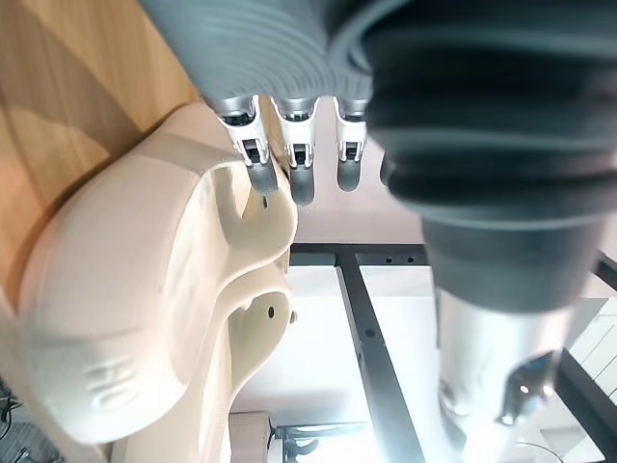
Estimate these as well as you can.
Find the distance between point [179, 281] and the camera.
3.5 inches.
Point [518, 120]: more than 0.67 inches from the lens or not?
Yes.
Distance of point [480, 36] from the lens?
1.5 inches.
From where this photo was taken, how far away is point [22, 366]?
2.7 inches.
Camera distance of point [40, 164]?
2.9 inches.
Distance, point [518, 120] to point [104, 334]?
3.8 inches.
